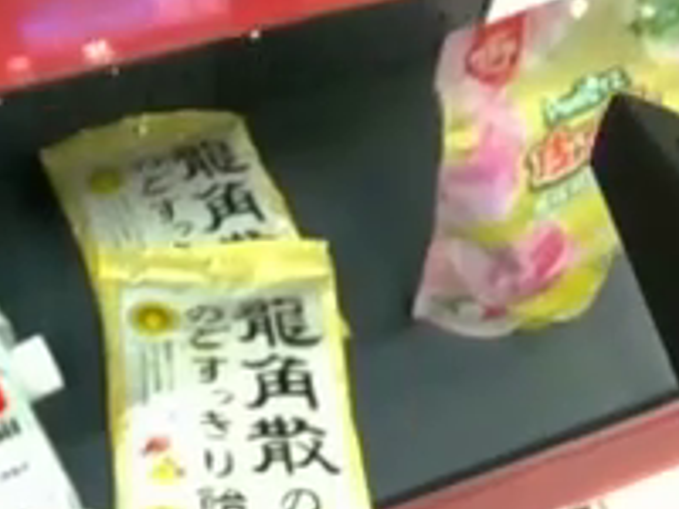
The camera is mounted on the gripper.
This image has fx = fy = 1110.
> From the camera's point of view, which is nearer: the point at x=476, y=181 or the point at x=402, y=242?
point at x=476, y=181
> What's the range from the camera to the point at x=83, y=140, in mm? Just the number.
677
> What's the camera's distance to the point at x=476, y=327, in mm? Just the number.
657
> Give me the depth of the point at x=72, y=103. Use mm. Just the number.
662
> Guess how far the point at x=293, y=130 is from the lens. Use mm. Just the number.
730
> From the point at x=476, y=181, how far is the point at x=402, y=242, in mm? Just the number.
126
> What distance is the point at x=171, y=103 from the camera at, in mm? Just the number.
703
